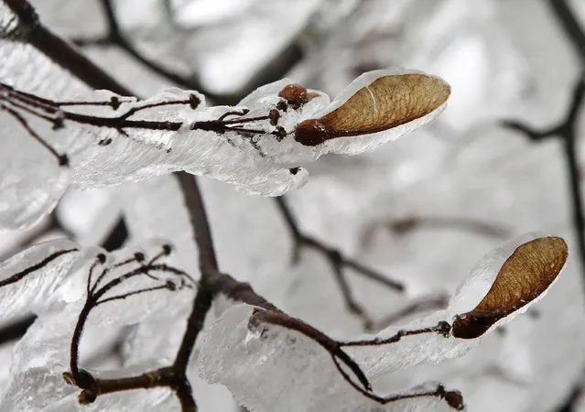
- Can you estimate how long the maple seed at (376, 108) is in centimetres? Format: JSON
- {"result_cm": 3.1}
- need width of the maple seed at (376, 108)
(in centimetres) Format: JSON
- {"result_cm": 0.9}
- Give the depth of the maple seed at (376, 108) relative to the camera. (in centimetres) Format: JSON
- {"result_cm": 19.8}
